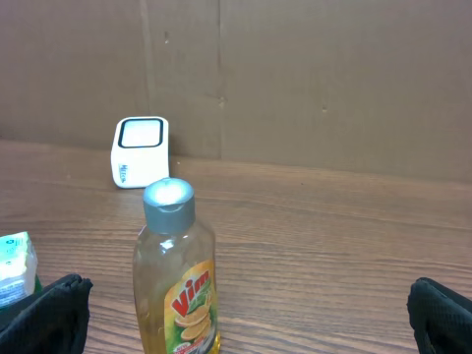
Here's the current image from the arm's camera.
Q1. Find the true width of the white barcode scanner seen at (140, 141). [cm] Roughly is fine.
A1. Roughly 9 cm.

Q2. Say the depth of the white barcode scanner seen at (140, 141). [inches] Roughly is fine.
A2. Roughly 21 in.

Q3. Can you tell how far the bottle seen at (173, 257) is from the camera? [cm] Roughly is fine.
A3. Roughly 20 cm.

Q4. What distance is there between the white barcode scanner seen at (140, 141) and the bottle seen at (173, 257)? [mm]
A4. Roughly 383 mm.

